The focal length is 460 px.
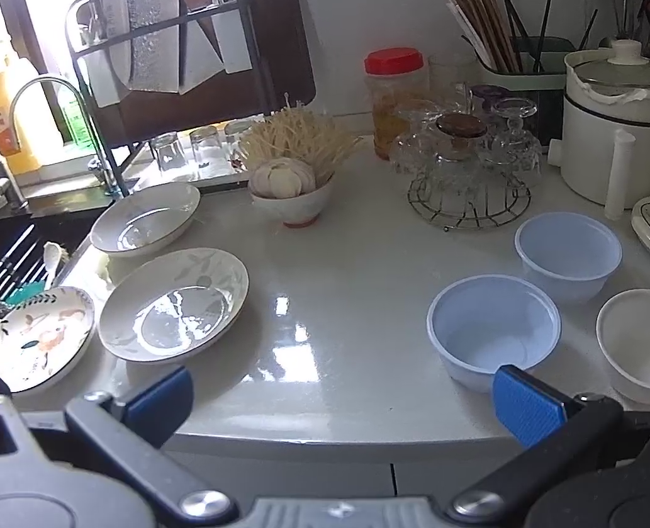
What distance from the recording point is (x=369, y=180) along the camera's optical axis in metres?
0.70

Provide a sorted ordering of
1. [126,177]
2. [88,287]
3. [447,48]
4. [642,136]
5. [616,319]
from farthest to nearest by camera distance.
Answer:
[126,177]
[447,48]
[88,287]
[642,136]
[616,319]

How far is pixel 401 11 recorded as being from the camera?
672 millimetres

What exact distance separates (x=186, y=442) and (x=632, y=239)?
21.93 inches

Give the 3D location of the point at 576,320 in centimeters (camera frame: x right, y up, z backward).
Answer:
(25.4, -5.8, -42.1)

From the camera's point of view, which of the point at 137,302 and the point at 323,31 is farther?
the point at 323,31

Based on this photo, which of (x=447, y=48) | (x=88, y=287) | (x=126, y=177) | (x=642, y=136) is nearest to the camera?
(x=642, y=136)

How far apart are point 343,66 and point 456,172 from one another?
0.34 metres

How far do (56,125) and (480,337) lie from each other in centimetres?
111.8

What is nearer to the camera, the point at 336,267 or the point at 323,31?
the point at 336,267

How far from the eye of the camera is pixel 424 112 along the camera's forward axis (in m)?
0.54

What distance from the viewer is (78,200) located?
859 millimetres

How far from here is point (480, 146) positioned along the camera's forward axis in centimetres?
50.0

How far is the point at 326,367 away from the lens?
43.8 cm

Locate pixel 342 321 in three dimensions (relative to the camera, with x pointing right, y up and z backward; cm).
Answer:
(1.8, -6.0, -48.4)

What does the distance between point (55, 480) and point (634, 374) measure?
0.45 meters

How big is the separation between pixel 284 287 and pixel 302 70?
369 millimetres

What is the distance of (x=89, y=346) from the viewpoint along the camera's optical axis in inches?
20.14

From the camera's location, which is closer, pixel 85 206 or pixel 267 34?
pixel 267 34

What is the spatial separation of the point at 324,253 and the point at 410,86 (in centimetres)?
30.4

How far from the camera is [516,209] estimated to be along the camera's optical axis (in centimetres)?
57.4

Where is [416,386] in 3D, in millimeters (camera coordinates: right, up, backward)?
(82, -110, -404)

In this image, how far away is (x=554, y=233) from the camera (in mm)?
482
